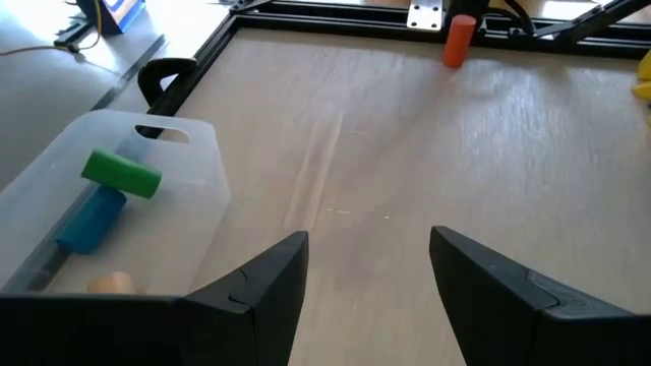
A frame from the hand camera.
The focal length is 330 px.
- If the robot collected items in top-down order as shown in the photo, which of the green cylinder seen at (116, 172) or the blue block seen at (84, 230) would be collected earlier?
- The green cylinder.
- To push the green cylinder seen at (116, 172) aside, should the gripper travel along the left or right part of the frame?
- Left.
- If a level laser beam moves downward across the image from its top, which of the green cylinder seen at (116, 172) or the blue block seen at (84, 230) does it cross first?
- The green cylinder.
